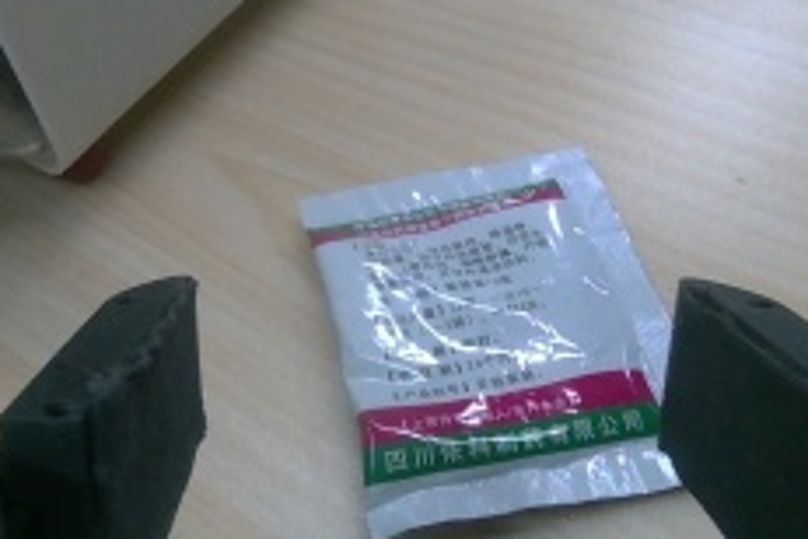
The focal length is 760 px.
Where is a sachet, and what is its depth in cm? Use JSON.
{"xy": [487, 341], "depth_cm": 15.0}
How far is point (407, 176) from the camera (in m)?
0.179
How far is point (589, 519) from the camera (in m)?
0.136
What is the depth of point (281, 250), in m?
0.176
